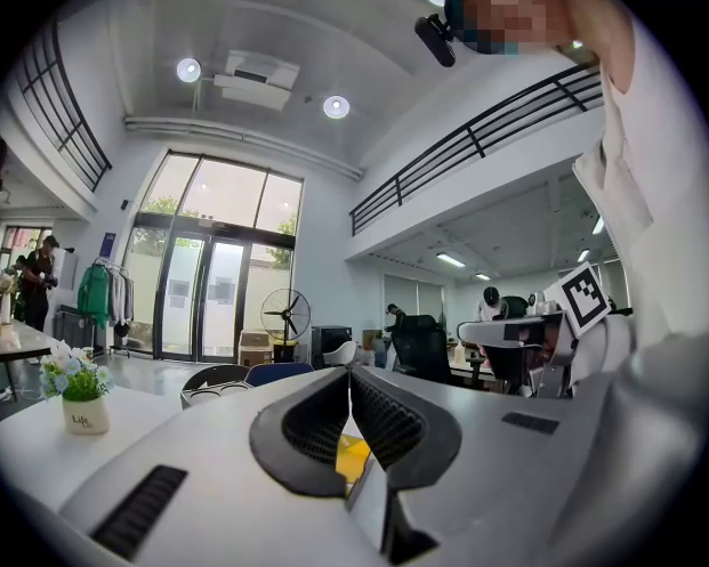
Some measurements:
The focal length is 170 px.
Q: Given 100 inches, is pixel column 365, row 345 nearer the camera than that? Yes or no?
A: no
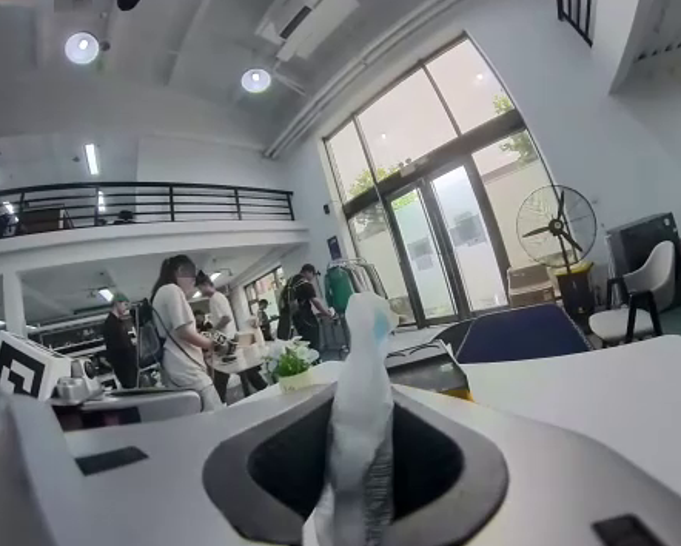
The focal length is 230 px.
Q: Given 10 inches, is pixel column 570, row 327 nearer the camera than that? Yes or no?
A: no
